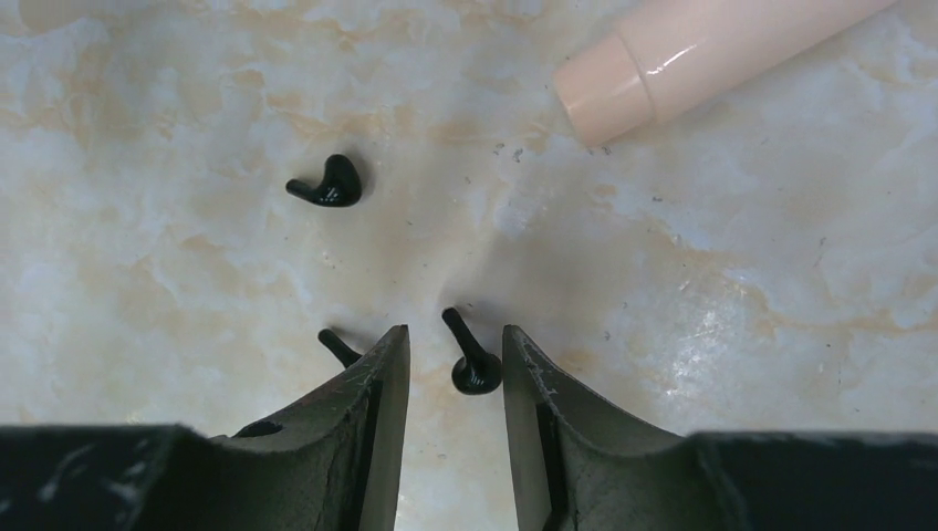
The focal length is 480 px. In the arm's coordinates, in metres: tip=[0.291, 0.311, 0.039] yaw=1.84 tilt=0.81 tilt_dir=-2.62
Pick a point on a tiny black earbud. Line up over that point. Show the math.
Tiny black earbud: pixel (336, 193)
Where the gripper would land: (474, 320)
Gap right in the picture ≈ -0.046 m
Gap up in the picture ≈ 0.045 m
Picture right, in the arm's axes = (cos(yaw), sin(yaw)) = (cos(1.84), sin(1.84)) = (-0.266, 0.964)
Picture up, in the arm's axes = (-sin(yaw), cos(yaw)) = (-0.964, -0.266)
Move = gap right × picture right + gap up × picture up = -0.046 × (-0.266, 0.964) + 0.045 × (-0.964, -0.266) = (-0.031, -0.056) m
Target = tip + move = (0.291, 0.311) + (-0.031, -0.056) = (0.260, 0.255) m
Length of the move = √((-0.031)² + (-0.056)²) = 0.064 m
Already lined up (within 0.02 m)? 0.064 ≥ 0.02, so no
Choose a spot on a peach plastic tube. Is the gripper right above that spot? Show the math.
Peach plastic tube: pixel (688, 47)
Where the gripper would land: (474, 320)
Gap right in the picture ≈ 0.062 m
Gap up in the picture ≈ 0.078 m
Picture right, in the arm's axes = (cos(yaw), sin(yaw)) = (cos(1.84), sin(1.84)) = (-0.266, 0.964)
Picture up, in the arm's axes = (-sin(yaw), cos(yaw)) = (-0.964, -0.266)
Move = gap right × picture right + gap up × picture up = 0.062 × (-0.266, 0.964) + 0.078 × (-0.964, -0.266) = (-0.092, 0.039) m
Target = tip + move = (0.291, 0.311) + (-0.092, 0.039) = (0.199, 0.350) m
Length of the move = √((-0.092)² + 0.039²) = 0.100 m
Lined up (within 0.02 m)? 0.100 ≥ 0.02, so no
